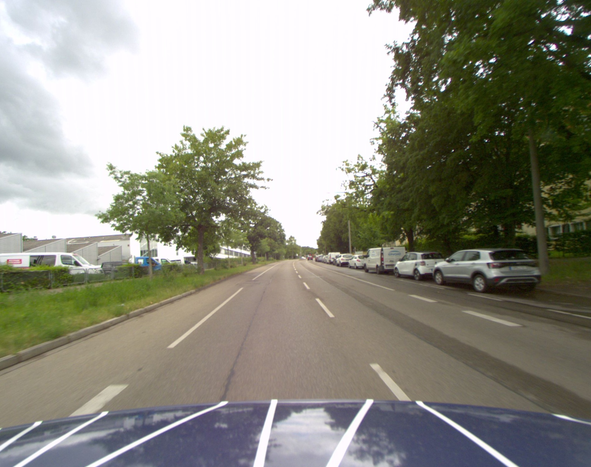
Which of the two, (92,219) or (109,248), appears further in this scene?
(109,248)

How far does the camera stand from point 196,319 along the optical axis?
7.54 meters

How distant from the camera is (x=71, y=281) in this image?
1388 cm

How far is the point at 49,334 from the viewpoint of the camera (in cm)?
486

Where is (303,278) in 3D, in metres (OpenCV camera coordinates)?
(0.48, 3.33, 20.32)

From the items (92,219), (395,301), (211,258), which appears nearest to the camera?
(395,301)

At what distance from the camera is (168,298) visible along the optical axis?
10.1 m

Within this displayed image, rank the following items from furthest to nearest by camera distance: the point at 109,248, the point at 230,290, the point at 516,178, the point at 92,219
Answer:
the point at 109,248 > the point at 516,178 > the point at 230,290 > the point at 92,219

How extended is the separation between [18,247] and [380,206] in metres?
57.8

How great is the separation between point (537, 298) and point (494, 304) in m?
2.35

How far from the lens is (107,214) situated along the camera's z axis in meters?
11.8

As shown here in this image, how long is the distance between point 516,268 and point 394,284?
20.6 feet

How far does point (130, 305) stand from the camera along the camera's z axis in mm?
8571

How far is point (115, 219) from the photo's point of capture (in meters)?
11.7

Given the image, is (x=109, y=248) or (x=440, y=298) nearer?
(x=440, y=298)

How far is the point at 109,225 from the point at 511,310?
14.4 meters

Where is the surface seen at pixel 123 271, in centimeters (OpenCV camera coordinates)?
(-1211, 263, 1875)

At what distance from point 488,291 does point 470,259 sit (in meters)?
1.65

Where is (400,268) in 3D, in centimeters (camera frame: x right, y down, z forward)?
(615, 211, 1712)

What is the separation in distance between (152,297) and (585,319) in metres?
12.3

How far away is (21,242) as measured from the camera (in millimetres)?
45132

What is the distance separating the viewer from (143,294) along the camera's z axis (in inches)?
382

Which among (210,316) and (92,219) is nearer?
(210,316)
